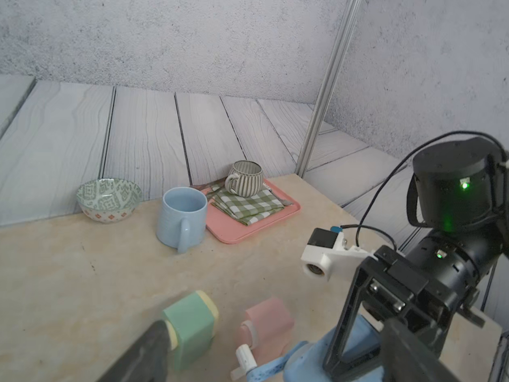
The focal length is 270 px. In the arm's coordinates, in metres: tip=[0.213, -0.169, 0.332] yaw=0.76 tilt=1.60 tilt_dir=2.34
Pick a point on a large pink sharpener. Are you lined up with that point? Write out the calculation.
Large pink sharpener: at (268, 340)
Spot straight below the gripper: below the picture
Error right in the picture ~ 0.068 m
Error up in the picture ~ 0.182 m
Picture right, in the arm's axes = (cos(yaw), sin(yaw)) = (cos(0.76), sin(0.76)) = (0.725, 0.689)
Picture up, in the arm's axes = (-sin(yaw), cos(yaw)) = (-0.689, 0.725)
Move = error right * picture right + error up * picture up = 0.068 * (0.725, 0.689) + 0.182 * (-0.689, 0.725) = (-0.076, 0.179) m
Goal = tip + move = (0.213, -0.169) + (-0.076, 0.179) = (0.137, 0.010) m
Length of the move = sqrt((-0.076)**2 + 0.179**2) = 0.194 m
Lined up (within 0.02 m)? 0.194 >= 0.02, so no
